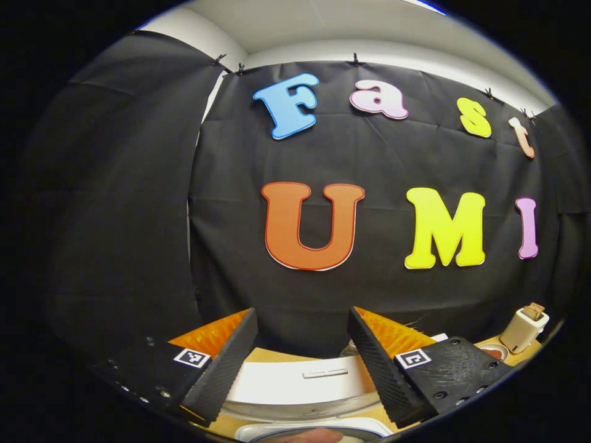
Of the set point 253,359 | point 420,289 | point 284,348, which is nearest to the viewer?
point 253,359

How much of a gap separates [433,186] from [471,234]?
0.846 feet

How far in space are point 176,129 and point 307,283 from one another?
2.563ft

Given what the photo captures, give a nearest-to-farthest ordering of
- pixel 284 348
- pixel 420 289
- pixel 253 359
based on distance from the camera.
pixel 253 359
pixel 420 289
pixel 284 348

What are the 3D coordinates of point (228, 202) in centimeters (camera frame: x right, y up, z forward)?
(-23.8, 7.6, 66.8)

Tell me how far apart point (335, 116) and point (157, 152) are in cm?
65.5

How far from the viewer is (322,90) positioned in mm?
641

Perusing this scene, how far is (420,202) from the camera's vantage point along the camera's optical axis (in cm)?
57.8

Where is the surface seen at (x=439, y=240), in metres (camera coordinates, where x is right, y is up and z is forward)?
(0.499, -0.073, 0.545)

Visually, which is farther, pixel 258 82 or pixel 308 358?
pixel 258 82

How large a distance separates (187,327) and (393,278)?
2.593 feet

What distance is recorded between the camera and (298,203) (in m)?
0.649

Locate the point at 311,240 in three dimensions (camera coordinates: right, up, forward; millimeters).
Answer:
(51, -72, 637)

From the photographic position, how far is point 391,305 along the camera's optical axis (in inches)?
21.83

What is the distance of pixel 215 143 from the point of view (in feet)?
2.227

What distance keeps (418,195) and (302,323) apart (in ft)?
2.162

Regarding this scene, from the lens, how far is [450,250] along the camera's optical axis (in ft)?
1.731

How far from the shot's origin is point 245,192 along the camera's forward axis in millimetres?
670

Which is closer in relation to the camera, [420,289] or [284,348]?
[420,289]

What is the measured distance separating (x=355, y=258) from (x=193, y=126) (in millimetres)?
816

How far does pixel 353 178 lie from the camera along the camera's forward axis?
24.72 inches

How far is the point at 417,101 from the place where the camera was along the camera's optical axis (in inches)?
22.33

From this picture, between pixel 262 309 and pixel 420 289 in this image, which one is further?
pixel 262 309
